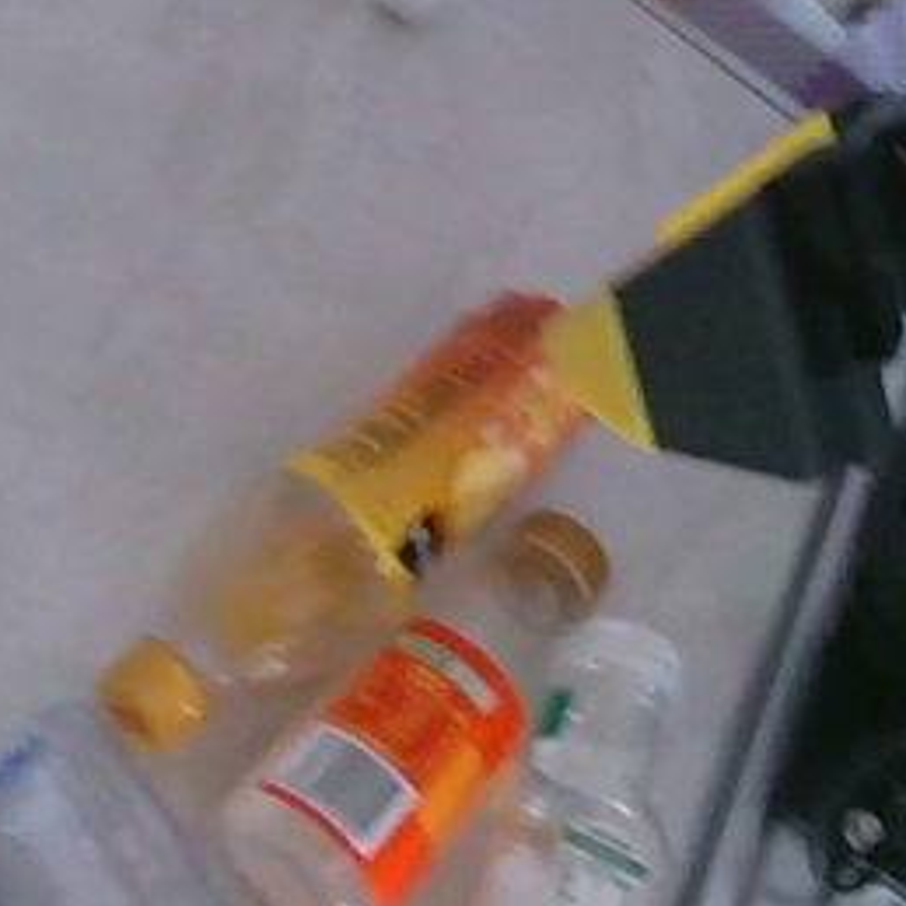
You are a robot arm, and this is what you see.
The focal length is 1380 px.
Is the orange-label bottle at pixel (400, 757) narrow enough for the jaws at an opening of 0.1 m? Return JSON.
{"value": true}
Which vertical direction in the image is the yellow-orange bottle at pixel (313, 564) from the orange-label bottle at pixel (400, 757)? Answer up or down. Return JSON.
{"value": "up"}
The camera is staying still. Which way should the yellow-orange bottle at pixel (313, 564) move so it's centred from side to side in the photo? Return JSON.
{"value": "right"}
